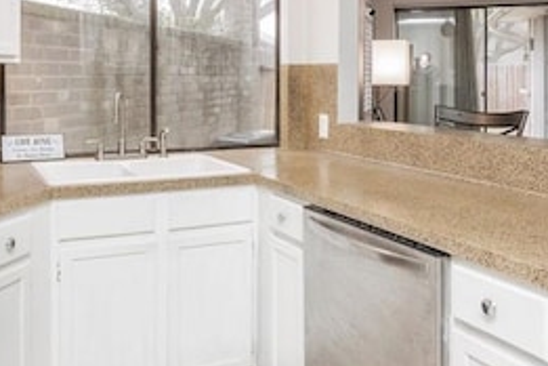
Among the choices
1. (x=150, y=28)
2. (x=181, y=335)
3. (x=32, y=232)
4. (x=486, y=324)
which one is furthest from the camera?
(x=150, y=28)

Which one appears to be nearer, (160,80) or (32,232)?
(32,232)

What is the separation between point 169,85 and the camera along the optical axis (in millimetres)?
2995

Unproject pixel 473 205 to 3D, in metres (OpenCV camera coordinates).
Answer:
(0.59, 0.05, 1.97)

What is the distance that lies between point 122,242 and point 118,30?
118 cm

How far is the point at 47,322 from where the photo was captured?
210 centimetres

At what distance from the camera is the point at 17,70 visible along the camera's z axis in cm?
256

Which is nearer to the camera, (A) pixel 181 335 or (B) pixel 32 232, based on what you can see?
(B) pixel 32 232

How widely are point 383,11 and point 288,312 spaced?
4.91 m

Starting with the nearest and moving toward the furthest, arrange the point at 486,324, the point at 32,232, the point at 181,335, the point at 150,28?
the point at 486,324
the point at 32,232
the point at 181,335
the point at 150,28

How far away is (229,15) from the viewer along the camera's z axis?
10.4 feet

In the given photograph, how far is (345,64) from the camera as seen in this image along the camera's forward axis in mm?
3009

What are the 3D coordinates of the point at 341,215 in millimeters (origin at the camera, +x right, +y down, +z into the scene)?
(195, 88, 1968)

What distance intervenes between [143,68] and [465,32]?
4.49m

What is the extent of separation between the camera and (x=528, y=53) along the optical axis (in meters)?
6.25

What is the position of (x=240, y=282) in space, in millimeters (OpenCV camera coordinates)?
(-152, 380, 2480)

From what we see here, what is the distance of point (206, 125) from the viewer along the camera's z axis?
3.15 meters

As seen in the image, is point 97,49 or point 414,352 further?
point 97,49

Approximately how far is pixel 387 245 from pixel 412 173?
34.3 inches

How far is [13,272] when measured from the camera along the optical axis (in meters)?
1.89

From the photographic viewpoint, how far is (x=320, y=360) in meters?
2.12

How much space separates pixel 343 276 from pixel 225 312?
2.33 ft

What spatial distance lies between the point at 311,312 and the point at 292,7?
175 cm
